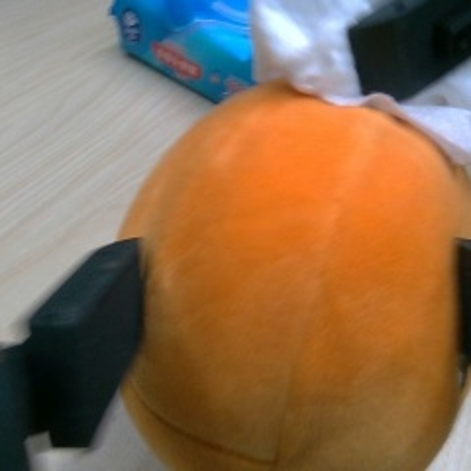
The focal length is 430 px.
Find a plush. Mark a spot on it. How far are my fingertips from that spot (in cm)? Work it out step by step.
Where the fingertips would meet: pixel (297, 260), depth ≈ 11.2 cm
Plush: pixel (303, 210), depth ≈ 7.9 cm
Ahead = object depth - fingertip depth = 7.9 - 11.2 = -3.3 cm
Right of the fingertips ≈ -0.2 cm
Down from the fingertips ≈ -1.1 cm
Straight-line distance = √(ahead² + right² + down²) = √((-3.3)² + (-0.2)² + (-1.1)²) = 3.5 cm
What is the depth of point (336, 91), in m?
0.105
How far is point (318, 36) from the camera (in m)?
0.101
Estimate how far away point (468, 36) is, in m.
0.101
